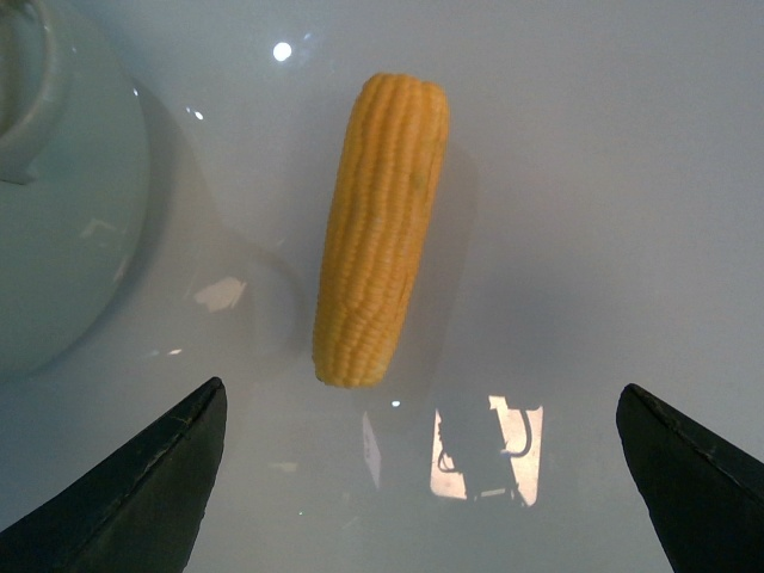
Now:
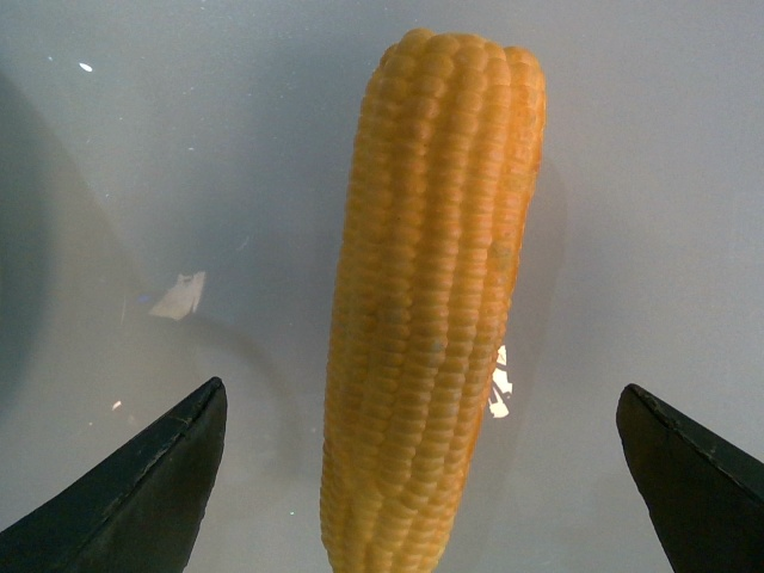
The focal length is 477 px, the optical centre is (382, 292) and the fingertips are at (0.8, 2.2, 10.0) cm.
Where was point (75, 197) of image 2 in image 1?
[189, 179]
